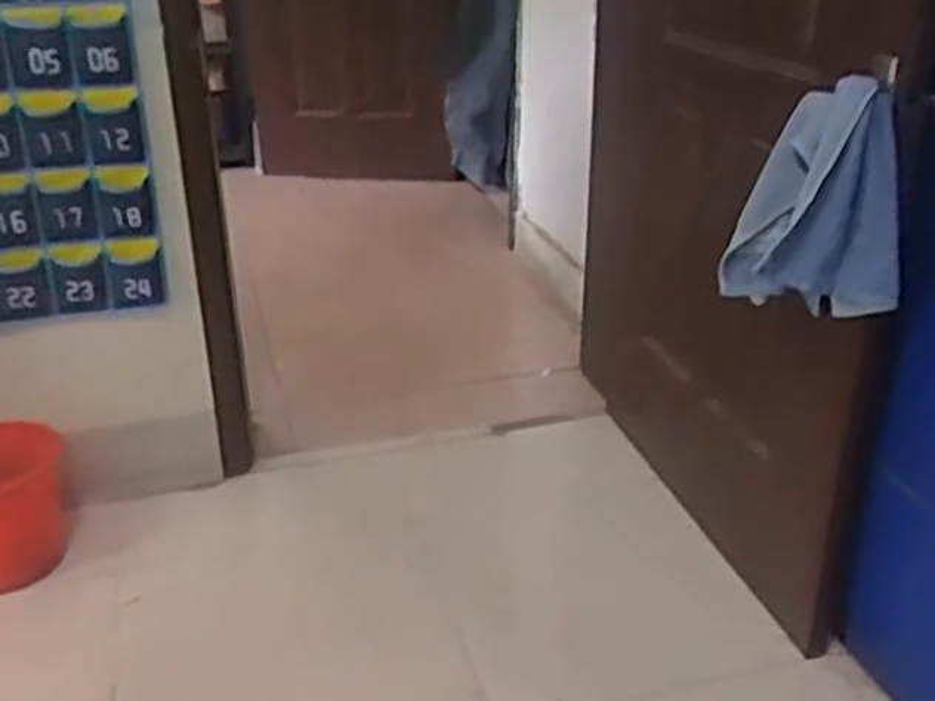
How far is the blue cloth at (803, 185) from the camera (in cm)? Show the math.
Edge pixels: (847, 75), (847, 319)
Actual size: about 35.7 cm
Size in the image = 319 - 75 = 244 px
Focal length: about 990 px
Depth = focal length * actual size / size in the image = 990 * 35.7 / 244 = 144.8 cm
